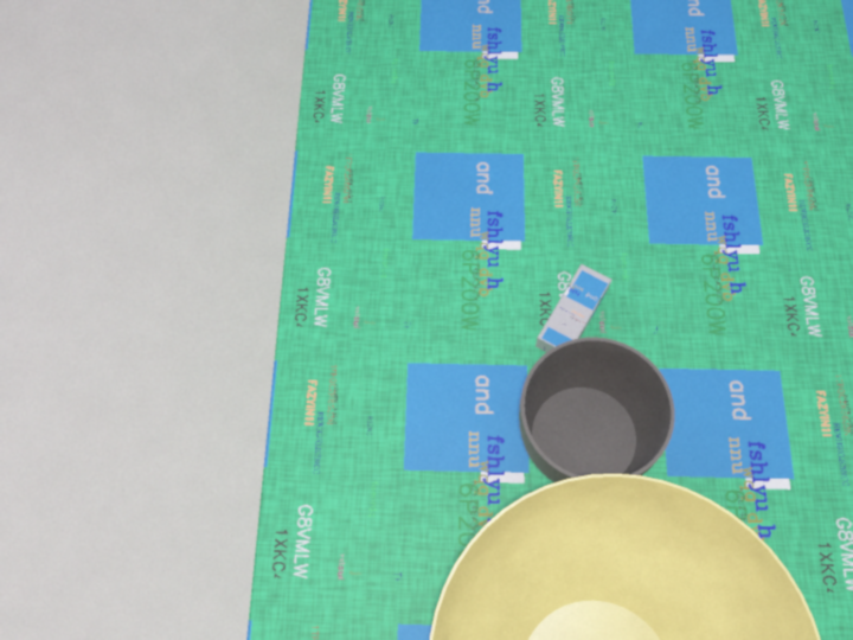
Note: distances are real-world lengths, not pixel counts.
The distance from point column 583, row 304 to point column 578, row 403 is 8.2cm.
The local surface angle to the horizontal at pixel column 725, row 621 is 56°.
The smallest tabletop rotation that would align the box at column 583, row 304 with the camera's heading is 32°.
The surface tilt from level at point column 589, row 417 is 0°.
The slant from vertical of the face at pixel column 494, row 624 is 41°.
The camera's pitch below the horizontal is 66°.
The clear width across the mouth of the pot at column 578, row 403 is 10.3cm.
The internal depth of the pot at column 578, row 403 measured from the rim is 6.9cm.
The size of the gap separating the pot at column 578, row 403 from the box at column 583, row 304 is 1.6cm.
